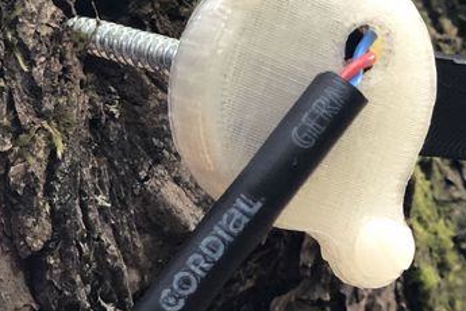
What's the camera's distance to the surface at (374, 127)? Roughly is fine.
Approximately 5 inches.
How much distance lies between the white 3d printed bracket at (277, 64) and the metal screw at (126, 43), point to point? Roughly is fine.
Approximately 1 inch.
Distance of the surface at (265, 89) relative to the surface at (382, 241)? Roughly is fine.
Approximately 1 inch.
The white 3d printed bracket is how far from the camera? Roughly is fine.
Approximately 5 inches.
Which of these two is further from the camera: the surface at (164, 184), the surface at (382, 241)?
The surface at (164, 184).
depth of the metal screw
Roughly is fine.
Approximately 6 inches.
